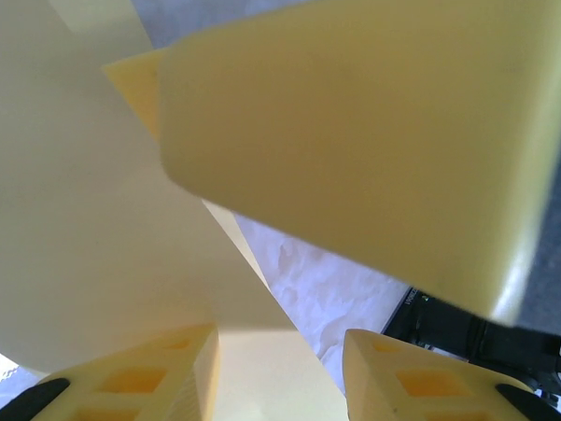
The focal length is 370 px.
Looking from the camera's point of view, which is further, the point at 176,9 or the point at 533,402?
the point at 176,9

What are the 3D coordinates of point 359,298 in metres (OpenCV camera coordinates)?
(0.069, 0.076, 0.318)

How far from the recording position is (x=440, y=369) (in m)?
0.070

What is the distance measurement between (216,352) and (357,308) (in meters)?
0.250

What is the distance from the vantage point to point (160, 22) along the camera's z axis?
142 mm

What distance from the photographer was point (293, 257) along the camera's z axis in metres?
0.234

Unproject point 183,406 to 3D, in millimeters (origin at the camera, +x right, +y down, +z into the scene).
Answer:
(-17, 34, 64)

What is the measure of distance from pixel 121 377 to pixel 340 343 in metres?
0.261

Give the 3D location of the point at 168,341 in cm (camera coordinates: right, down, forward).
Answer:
(-2.5, 2.9, 8.1)

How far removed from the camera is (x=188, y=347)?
7.8 centimetres

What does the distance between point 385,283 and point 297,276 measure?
0.151 metres

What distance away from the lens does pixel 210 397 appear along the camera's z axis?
0.085 m

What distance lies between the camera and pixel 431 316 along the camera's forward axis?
405 millimetres

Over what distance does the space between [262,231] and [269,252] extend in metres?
0.015

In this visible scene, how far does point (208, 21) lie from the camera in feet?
0.523

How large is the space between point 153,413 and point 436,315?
16.04 inches

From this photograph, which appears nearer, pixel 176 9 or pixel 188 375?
pixel 188 375

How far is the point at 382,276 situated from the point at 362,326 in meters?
0.050

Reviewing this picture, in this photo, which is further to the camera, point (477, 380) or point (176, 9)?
point (176, 9)

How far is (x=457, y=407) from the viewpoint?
0.058 metres

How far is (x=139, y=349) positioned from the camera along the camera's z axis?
0.076m
